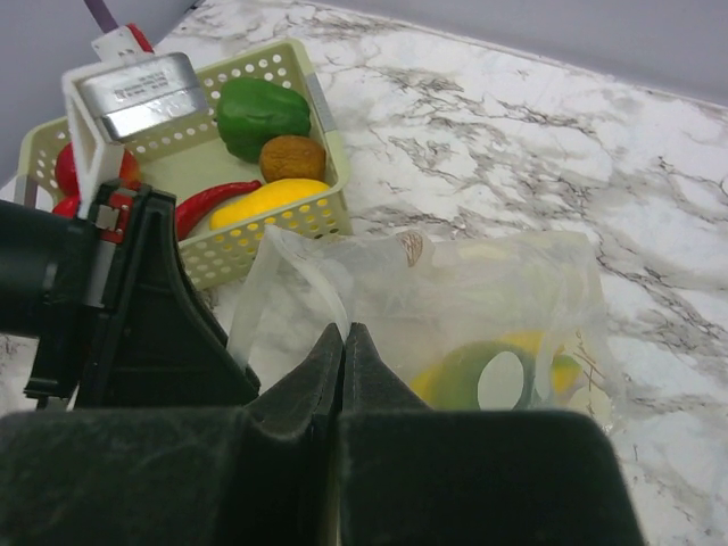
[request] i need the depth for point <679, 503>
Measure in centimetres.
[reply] 28.9
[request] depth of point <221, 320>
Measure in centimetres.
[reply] 40.7
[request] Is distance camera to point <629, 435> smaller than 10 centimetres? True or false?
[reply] false
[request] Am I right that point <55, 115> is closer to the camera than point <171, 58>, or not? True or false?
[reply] false
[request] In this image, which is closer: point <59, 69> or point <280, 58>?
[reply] point <280, 58>
